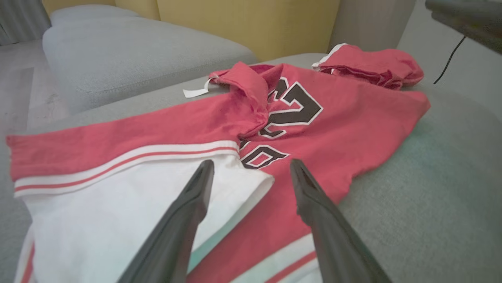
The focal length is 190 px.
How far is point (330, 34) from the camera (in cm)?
76.2
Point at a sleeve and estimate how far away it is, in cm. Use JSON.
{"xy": [387, 68], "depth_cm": 31.4}
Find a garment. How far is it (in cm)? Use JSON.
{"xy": [102, 174], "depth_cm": 14.5}
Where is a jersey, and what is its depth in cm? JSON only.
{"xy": [344, 119], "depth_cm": 21.7}
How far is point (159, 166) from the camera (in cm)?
15.0
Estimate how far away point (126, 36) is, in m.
0.623
